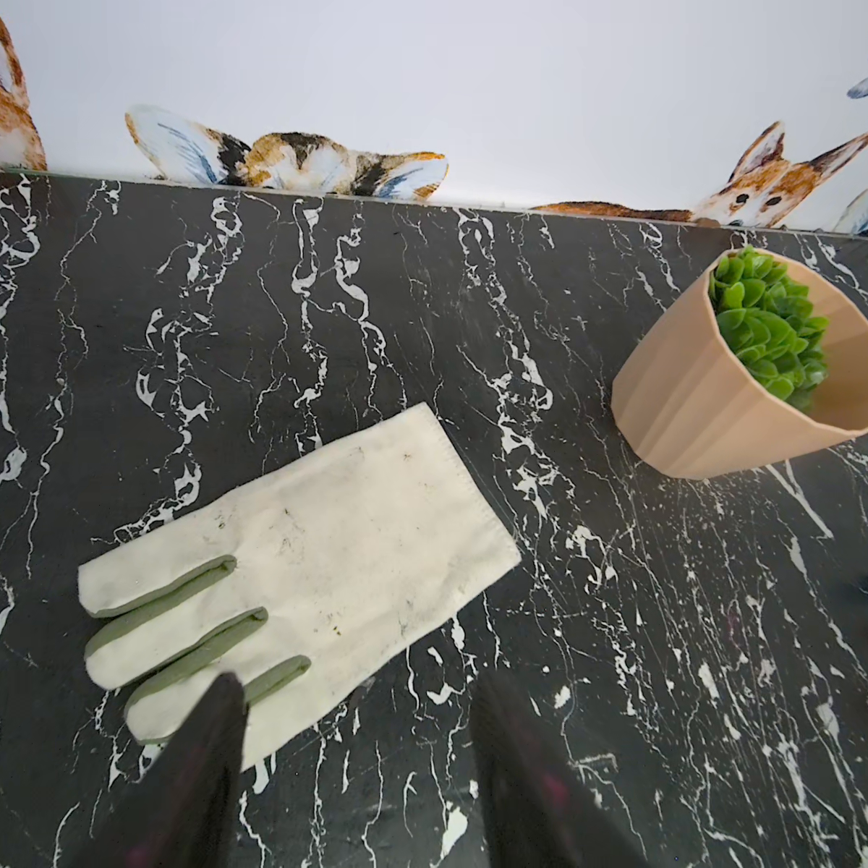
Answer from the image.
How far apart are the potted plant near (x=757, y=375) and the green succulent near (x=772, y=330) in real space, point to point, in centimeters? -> 2.8 cm
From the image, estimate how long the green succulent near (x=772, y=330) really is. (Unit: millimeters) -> 99 mm
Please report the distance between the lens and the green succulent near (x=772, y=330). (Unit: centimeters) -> 30.6 cm
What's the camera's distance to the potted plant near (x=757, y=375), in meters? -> 0.306 m
